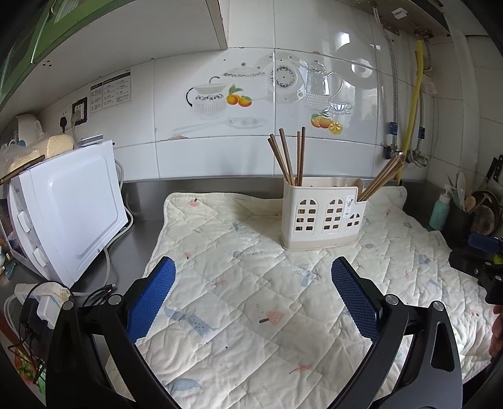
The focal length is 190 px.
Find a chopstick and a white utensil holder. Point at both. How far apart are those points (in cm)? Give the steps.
Chopstick: at (292, 179), depth ~ 37.1 cm
White utensil holder: at (322, 212), depth ~ 37.1 cm
Gap in the image plane ~ 8.8 cm
Depth gap = 37.1 - 37.1 = 0.0 cm
Distance = sqrt(gap in the image plane**2 + depth gap**2) = sqrt(8.8**2 + 0.0**2) = 8.8 cm
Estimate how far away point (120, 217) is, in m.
0.440
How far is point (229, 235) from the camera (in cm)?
45.5
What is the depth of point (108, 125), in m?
0.433
